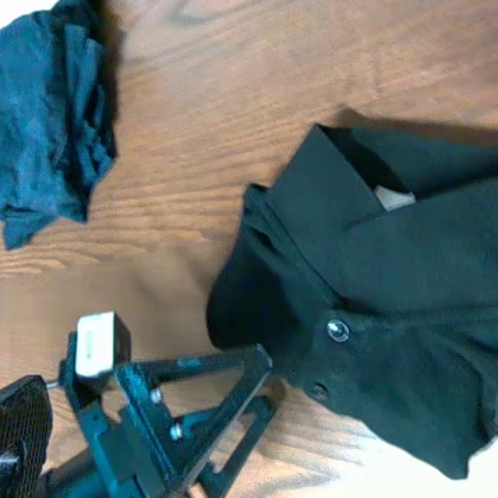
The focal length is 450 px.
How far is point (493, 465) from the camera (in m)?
0.247
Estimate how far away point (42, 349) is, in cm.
56.9
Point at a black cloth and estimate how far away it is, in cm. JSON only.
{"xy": [427, 279], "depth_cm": 22.9}
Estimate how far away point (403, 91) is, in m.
0.300
